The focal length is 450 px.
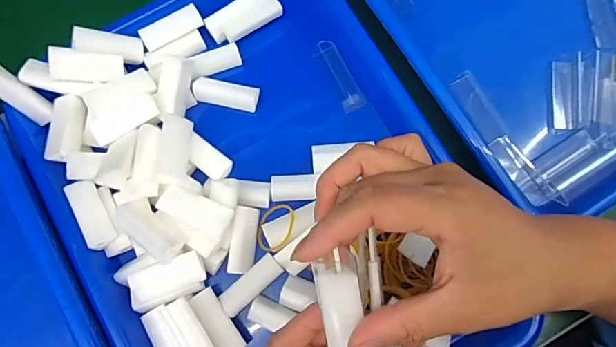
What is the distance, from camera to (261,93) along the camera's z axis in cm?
34.3

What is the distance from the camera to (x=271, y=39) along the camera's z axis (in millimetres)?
345

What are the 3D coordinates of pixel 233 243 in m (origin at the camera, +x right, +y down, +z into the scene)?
(-0.051, 0.047, 0.301)

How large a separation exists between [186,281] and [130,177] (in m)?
0.077

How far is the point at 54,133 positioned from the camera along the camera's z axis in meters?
0.303

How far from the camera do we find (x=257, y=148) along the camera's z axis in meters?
0.335

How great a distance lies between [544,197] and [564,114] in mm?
69

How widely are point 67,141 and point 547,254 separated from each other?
0.963 ft

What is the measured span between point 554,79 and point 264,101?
0.221 m

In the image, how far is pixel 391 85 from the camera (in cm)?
31.6

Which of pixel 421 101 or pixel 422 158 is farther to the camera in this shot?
pixel 421 101

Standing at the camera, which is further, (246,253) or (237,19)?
(237,19)

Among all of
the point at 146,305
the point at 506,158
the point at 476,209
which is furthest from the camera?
the point at 506,158

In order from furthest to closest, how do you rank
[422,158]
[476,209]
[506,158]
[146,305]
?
[506,158]
[146,305]
[422,158]
[476,209]

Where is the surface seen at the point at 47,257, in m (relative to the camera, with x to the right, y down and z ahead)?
(-0.165, 0.053, 0.283)

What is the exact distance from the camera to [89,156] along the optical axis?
11.93 inches

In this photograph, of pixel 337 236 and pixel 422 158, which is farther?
pixel 422 158

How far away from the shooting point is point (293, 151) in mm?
334

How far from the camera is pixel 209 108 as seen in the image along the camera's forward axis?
1.100 feet

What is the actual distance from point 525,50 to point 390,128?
0.127 meters

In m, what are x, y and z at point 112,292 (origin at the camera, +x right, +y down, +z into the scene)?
(-0.128, 0.078, 0.291)

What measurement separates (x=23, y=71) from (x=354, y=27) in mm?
230

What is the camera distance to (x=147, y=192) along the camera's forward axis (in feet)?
0.959
